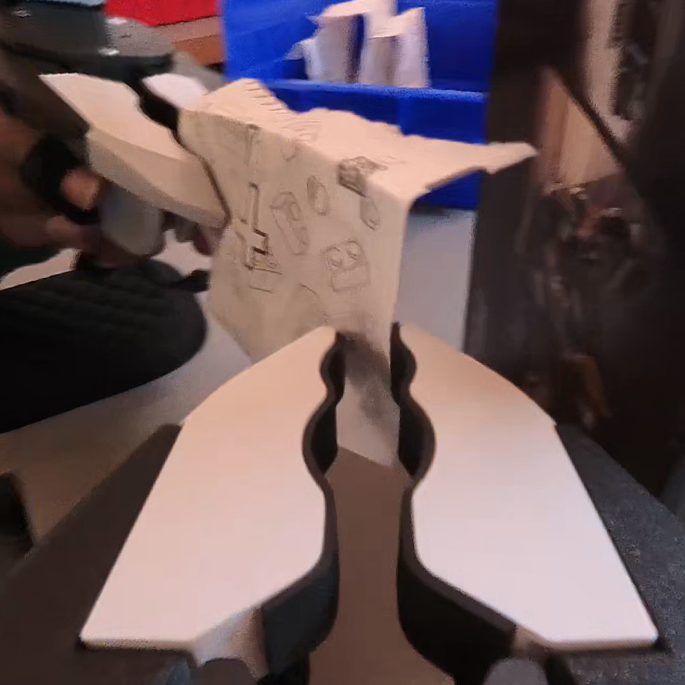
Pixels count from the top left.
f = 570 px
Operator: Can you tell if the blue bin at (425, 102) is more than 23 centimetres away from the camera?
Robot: yes
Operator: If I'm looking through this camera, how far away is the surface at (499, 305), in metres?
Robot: 0.244 metres
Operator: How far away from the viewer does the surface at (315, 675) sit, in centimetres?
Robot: 21.7 centimetres
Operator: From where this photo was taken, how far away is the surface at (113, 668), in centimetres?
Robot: 6.1 centimetres
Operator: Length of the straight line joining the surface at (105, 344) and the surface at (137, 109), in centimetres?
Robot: 16.9 centimetres
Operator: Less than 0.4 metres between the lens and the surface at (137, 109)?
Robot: yes
